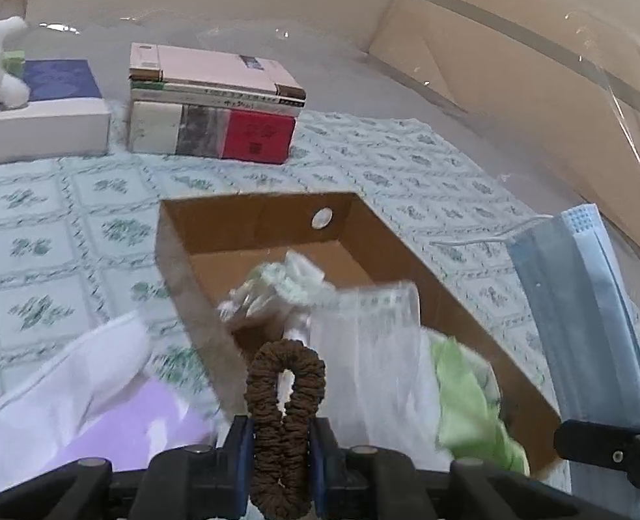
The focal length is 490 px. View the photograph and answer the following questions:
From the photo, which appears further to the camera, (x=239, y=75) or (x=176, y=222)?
(x=239, y=75)

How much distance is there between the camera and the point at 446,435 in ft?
0.832

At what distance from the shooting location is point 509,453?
0.265 m

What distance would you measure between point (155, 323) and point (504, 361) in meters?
0.283

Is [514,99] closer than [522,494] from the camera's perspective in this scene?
No

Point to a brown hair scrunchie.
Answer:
(285,412)

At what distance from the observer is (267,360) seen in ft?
0.500

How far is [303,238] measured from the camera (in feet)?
1.676

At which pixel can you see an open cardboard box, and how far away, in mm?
[258, 217], 462 mm

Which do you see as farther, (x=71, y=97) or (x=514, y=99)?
(x=514, y=99)

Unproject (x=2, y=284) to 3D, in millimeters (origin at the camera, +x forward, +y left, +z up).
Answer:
(343, 262, -15)

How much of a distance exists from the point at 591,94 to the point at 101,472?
1381 millimetres

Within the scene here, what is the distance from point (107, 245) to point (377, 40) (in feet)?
5.203

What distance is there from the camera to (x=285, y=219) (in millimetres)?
484

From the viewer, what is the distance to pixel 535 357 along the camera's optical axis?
0.508m

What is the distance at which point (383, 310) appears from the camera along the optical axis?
28.1cm

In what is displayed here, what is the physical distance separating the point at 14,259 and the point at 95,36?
886 mm

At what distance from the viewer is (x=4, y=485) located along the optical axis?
0.538ft

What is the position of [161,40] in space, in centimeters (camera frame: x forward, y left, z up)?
(110.1, 38.8, 56.6)
